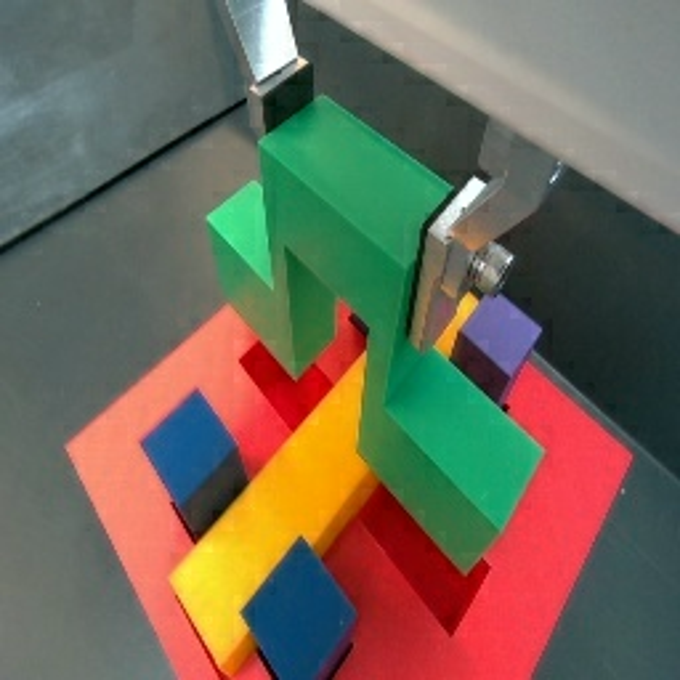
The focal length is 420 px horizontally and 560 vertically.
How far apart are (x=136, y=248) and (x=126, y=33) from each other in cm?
17.9

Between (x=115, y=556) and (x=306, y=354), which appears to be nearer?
(x=306, y=354)

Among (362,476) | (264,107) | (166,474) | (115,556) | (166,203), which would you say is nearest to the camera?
(264,107)

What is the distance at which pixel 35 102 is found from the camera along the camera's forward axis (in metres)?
0.38

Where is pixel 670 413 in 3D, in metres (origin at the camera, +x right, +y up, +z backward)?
(0.225, -0.037, -0.273)

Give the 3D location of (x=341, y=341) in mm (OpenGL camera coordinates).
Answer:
(6, -1, -269)

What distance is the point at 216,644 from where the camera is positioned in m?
0.17

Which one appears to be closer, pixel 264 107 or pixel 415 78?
pixel 264 107

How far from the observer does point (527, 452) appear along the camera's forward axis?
0.15 m

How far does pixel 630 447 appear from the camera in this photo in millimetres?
295

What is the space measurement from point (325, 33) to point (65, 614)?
37.1 centimetres

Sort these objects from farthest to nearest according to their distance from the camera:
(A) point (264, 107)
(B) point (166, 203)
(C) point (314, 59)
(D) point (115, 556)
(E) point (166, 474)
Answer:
(B) point (166, 203) → (C) point (314, 59) → (D) point (115, 556) → (E) point (166, 474) → (A) point (264, 107)

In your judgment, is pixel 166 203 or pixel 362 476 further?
pixel 166 203

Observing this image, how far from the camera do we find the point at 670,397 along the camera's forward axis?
26.9 cm

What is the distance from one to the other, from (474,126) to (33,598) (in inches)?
14.31

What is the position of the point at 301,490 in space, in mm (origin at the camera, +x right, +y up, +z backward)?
(-14, -53, -194)

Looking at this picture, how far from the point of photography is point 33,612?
24.3 centimetres

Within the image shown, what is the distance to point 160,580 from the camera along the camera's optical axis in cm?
20.2

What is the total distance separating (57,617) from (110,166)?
311 millimetres

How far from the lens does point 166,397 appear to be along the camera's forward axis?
0.25m

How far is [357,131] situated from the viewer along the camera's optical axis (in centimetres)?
14.2

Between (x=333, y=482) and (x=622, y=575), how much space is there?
20.1 centimetres
